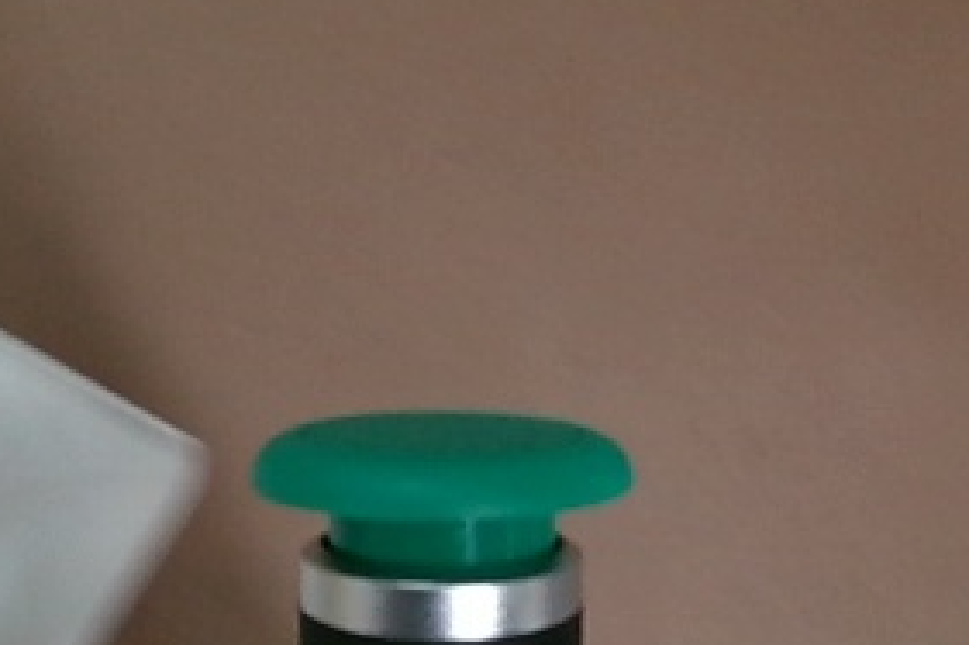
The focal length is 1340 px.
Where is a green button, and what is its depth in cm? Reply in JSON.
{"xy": [432, 494], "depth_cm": 13.0}
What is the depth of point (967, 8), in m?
0.445
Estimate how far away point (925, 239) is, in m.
0.439
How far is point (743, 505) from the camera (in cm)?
42.5
